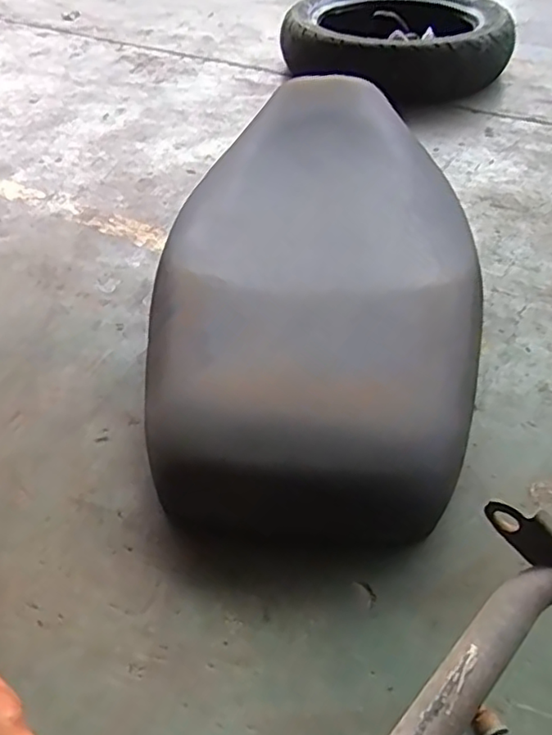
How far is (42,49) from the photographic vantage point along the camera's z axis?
131.8cm

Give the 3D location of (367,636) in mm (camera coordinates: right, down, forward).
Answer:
(66, 195, 423)

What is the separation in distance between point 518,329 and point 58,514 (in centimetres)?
49.6

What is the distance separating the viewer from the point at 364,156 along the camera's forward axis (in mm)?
692

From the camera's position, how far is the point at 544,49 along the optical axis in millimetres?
1320

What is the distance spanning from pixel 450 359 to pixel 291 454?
154 mm

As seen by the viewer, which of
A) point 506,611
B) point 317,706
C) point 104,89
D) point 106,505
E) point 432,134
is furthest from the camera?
point 104,89

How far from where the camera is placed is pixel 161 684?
40.3 centimetres

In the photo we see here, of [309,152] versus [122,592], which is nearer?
[122,592]

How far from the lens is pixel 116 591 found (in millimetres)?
449

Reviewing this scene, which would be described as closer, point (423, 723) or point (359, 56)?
point (423, 723)

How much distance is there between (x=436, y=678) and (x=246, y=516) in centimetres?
21.1

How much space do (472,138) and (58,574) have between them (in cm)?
87.7

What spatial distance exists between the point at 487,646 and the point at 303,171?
544 mm

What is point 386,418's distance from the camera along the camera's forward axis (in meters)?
0.46

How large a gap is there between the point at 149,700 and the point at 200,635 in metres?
0.05

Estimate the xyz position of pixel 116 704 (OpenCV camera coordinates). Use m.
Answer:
(-0.108, 0.230, 0.396)

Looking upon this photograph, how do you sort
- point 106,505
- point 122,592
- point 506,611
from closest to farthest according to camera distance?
point 506,611 < point 122,592 < point 106,505

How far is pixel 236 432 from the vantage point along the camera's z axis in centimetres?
47.3

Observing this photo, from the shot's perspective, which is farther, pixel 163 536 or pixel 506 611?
pixel 163 536

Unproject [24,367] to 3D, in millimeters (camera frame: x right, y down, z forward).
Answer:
(-263, 1, 615)

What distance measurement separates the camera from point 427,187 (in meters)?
0.70

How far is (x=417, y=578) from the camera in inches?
17.78
